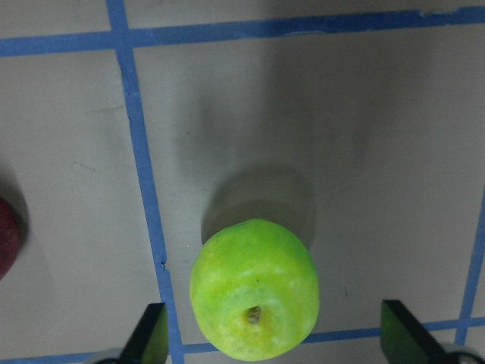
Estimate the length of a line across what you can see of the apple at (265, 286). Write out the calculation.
Physical span ≈ 7.6 cm
Endpoints: (193, 311), (315, 270)
Span in the image = sqrt((315 - 193)^2 + (311 - 270)^2) = 129 px
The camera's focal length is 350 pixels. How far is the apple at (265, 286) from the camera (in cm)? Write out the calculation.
Depth = focal length * physical span / span in the image = 350 * 7.6 / 129 = 20.6 cm
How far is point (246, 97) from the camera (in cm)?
21.9
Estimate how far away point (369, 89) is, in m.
0.220
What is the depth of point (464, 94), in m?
0.224
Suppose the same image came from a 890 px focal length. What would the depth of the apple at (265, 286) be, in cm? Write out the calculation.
Depth = focal length * physical span / span in the image = 890 * 7.6 / 129 = 52.4 cm
